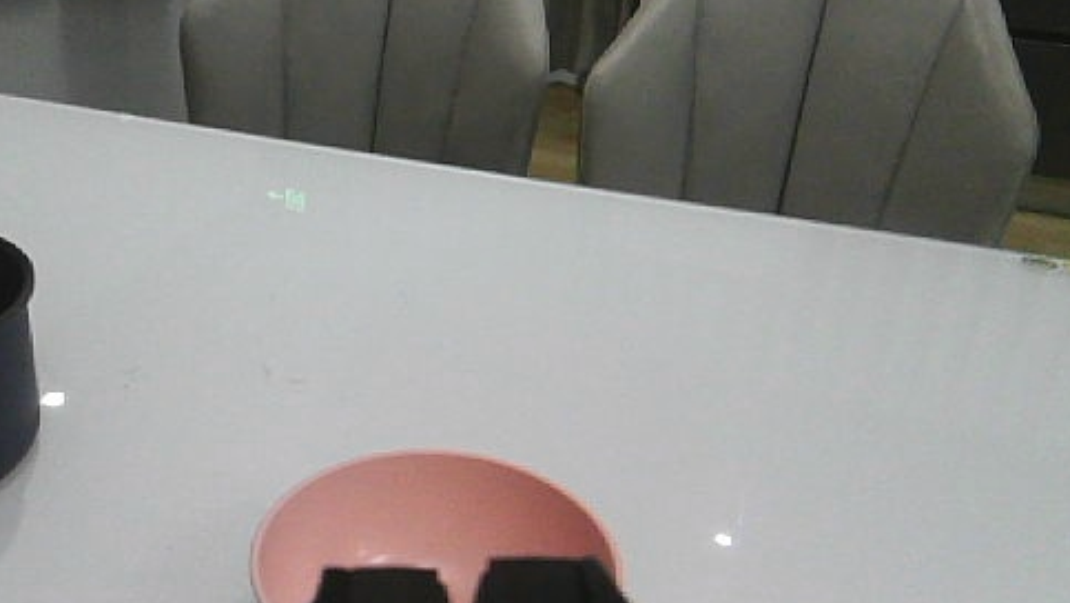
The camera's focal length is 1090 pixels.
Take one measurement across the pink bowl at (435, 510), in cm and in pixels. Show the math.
True size ≈ 13.4 cm
Edges: (254, 559), (605, 533)
Size in pixels = √((605 - 254)² + (559 - 533)²) = 352 px
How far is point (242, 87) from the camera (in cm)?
140.8
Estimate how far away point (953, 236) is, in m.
1.171
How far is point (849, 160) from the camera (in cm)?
125.2
